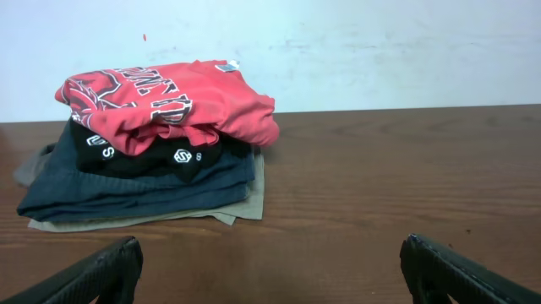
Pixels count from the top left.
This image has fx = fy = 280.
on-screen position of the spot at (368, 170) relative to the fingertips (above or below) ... Above
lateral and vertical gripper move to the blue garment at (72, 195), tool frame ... 0.21 m left, 0.09 m down
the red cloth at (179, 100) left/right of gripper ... Left
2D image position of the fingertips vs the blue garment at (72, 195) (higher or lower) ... Lower
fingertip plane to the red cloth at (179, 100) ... 0.23 m
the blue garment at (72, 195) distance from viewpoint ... 0.28 m
